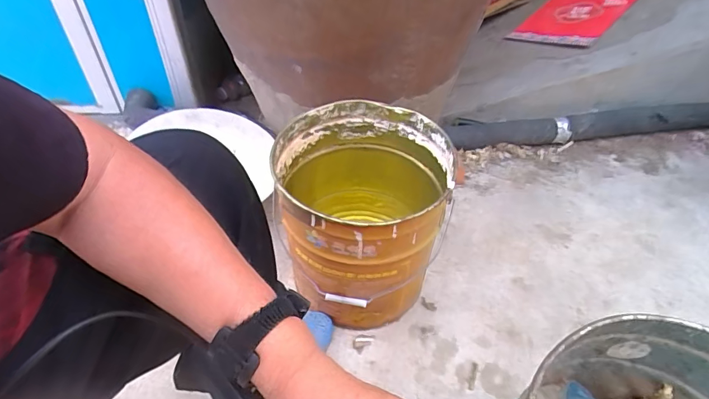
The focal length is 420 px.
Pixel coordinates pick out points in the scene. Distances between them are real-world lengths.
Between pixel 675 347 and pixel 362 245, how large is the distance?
0.385 meters

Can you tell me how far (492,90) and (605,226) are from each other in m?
0.512

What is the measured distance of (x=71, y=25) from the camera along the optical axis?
1.082 m

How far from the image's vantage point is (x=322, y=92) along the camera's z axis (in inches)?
35.33

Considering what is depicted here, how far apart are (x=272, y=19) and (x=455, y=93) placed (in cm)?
71.1

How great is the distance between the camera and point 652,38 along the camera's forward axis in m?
1.226

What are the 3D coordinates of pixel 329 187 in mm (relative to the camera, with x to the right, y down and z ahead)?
(-57, -26, 956)

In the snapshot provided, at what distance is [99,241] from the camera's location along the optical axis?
299 millimetres

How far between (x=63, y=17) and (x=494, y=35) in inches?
50.48

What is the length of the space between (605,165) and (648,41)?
1.312 feet

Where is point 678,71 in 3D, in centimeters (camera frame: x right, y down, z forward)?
(94.9, -37.3, 121.5)

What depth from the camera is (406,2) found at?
702 millimetres

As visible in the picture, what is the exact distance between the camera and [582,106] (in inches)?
48.11

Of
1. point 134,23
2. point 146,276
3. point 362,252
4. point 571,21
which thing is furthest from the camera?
point 571,21

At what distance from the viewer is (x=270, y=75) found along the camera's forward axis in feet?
3.022

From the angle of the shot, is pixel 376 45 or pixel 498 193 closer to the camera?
pixel 376 45

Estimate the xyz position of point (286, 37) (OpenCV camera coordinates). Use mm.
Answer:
(-131, -312, 816)

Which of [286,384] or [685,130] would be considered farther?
[685,130]

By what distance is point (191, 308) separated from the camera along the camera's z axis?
28.6cm

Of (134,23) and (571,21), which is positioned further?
(571,21)

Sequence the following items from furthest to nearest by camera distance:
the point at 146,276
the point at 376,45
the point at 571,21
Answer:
the point at 571,21
the point at 376,45
the point at 146,276

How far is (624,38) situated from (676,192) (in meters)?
0.485

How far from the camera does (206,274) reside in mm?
285
